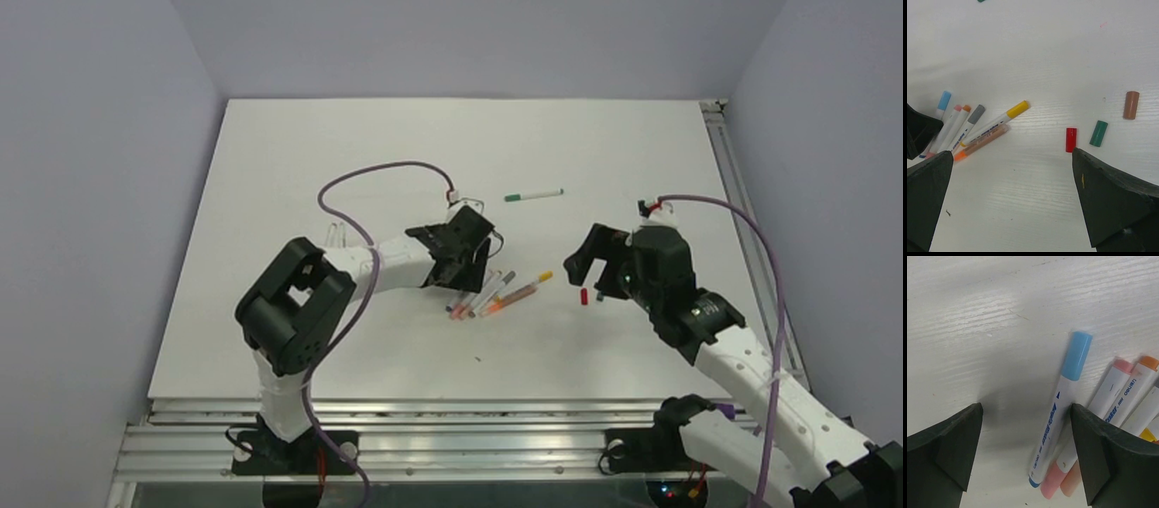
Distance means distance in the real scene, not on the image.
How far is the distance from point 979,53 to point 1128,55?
0.680 ft

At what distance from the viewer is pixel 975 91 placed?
0.315 m

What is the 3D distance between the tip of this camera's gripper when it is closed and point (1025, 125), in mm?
139

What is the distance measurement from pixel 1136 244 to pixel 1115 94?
0.201 m

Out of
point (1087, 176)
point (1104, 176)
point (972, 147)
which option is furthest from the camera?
point (972, 147)

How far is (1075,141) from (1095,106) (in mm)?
49

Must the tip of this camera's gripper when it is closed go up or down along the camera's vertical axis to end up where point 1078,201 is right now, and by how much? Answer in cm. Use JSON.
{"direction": "down", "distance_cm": 7.3}

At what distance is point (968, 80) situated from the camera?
1.053 ft

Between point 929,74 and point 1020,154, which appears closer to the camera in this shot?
point 1020,154

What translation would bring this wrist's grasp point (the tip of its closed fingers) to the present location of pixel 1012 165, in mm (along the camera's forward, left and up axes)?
(142, 13, -35)

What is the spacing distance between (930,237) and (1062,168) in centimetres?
18.4

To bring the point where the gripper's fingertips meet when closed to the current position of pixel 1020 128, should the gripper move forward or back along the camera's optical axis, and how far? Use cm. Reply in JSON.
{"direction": "forward", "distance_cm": 14.0}

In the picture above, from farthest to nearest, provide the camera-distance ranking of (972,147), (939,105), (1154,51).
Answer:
1. (939,105)
2. (972,147)
3. (1154,51)

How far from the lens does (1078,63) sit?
0.265 meters

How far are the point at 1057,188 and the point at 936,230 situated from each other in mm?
223

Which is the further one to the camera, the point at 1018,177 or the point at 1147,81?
the point at 1018,177

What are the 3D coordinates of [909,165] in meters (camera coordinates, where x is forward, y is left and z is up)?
(0.357, 0.222, -0.071)

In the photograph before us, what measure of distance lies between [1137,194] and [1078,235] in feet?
0.719

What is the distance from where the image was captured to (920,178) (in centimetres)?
9.7

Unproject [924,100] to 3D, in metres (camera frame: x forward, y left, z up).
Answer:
(0.351, 0.192, 0.045)

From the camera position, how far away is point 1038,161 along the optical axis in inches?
10.95

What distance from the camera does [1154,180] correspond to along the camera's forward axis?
9.19 inches

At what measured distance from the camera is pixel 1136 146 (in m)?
0.240

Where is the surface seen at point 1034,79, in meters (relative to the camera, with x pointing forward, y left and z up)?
(0.284, -0.002, 0.063)

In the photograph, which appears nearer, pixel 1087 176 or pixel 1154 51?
pixel 1087 176

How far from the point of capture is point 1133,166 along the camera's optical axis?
0.241 metres

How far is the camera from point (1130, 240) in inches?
2.99
